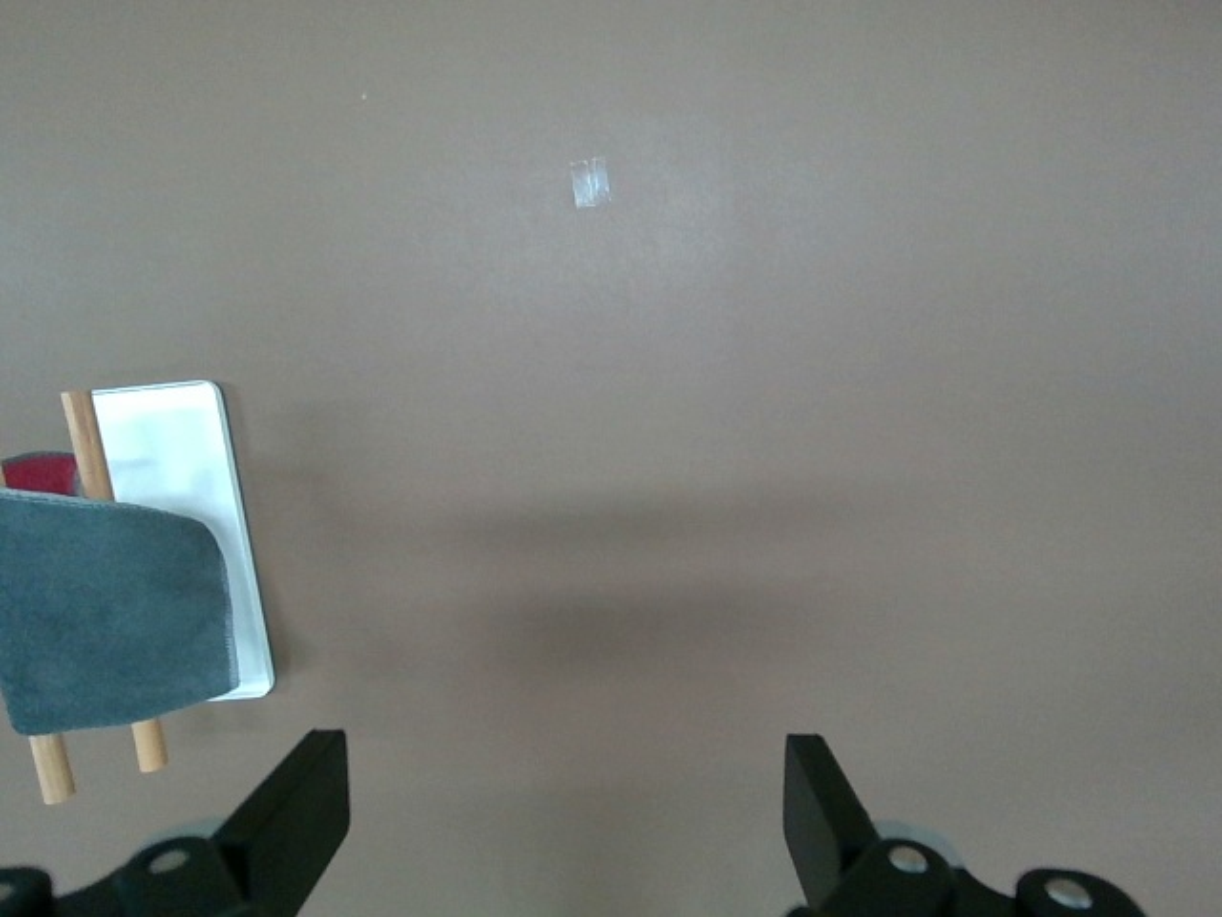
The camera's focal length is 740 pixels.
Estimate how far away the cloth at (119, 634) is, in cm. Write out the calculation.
True size ≈ 13.2 cm
Edges: (119, 505), (119, 723)
Size in the image = 723 - 505 = 218 px
Distance from the camera = focal length * true size / size in the image = 740 * 13.2 / 218 = 44.8 cm
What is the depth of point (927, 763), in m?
0.562
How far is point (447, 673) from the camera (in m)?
0.560
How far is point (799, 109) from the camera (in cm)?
48.9
